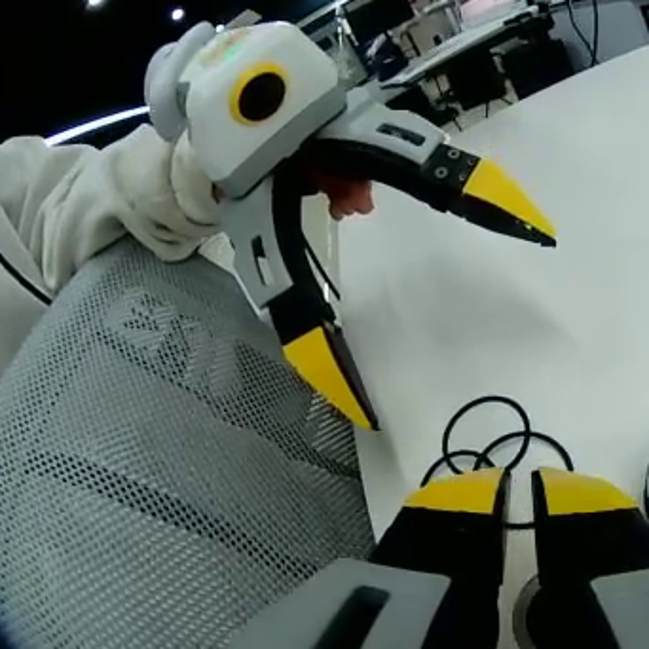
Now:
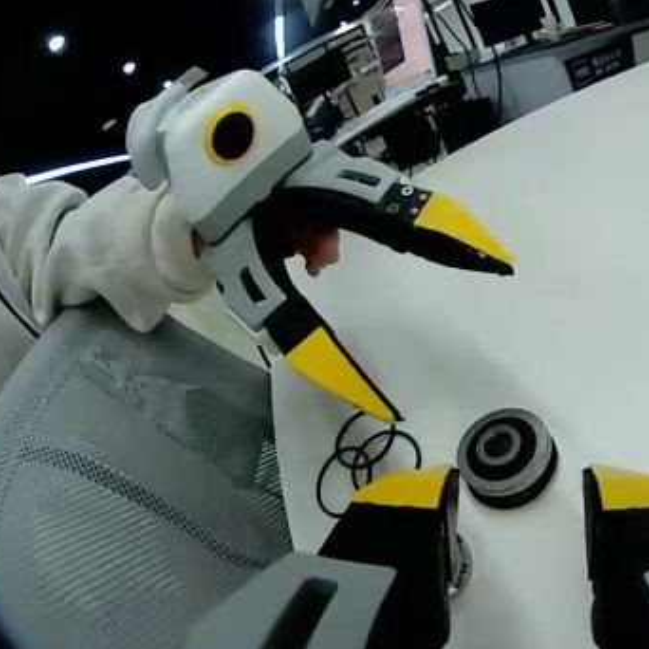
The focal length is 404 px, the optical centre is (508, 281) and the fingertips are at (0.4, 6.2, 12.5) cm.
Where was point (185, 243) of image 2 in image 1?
[206, 191]
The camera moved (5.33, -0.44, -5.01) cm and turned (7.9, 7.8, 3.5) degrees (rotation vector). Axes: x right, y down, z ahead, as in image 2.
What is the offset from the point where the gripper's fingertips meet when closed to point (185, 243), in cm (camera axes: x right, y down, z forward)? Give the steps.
In image 1: (206, 191)
Lens distortion: too large to triangulate
Estimated depth ≈ 17.6 cm
Right of the camera ≈ -18.6 cm
Down from the camera ≈ -2.2 cm
Offset = (right, down, depth) - fingertips = (-18.6, -2.2, 17.6) - (0.4, 6.2, 12.5) = (-19.0, -8.4, 5.1) cm
Between the fingers? no
